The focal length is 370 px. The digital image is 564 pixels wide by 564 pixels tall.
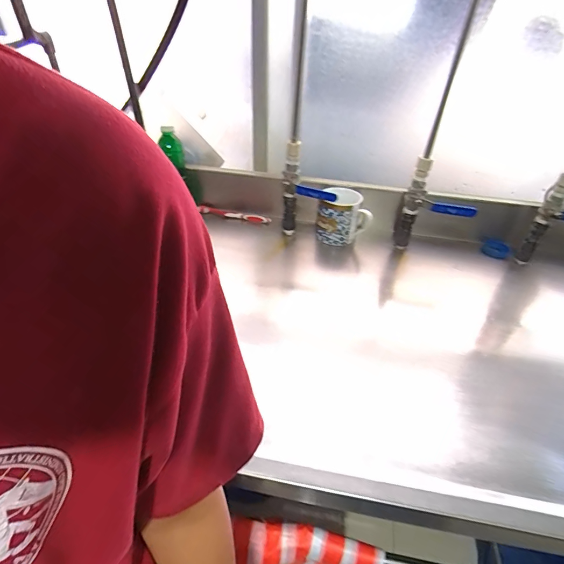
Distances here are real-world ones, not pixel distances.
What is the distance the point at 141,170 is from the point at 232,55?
827 millimetres

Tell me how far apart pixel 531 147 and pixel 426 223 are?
19.63 inches

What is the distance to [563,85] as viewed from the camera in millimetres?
786

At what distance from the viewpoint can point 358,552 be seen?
2.074 ft

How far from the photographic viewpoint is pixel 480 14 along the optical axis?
625 mm

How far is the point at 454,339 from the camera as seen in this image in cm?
62.3

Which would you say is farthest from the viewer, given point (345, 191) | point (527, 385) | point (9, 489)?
point (345, 191)

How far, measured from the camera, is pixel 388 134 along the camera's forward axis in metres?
0.80

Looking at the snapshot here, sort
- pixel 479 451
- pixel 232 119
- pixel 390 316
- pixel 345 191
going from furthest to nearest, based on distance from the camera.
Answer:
1. pixel 232 119
2. pixel 345 191
3. pixel 390 316
4. pixel 479 451

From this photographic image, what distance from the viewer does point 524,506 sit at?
16.67 inches

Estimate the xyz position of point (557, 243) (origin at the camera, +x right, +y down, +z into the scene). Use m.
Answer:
(0.577, -0.080, 0.780)

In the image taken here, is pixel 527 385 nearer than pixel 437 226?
Yes

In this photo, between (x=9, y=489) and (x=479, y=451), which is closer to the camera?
(x=9, y=489)

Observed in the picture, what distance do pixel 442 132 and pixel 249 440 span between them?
1.25 m

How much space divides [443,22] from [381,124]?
0.651 feet

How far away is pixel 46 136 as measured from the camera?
5.45 inches

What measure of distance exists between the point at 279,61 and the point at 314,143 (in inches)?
8.15

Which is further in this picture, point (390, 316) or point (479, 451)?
point (390, 316)

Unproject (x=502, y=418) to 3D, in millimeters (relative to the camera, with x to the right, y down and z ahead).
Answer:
(302, 187, 512)

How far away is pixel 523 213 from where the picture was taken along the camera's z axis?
0.74 meters

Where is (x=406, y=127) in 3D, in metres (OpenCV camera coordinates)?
(0.257, -0.320, 0.771)

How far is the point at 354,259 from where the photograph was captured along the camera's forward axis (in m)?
0.78

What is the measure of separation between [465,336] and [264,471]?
403mm
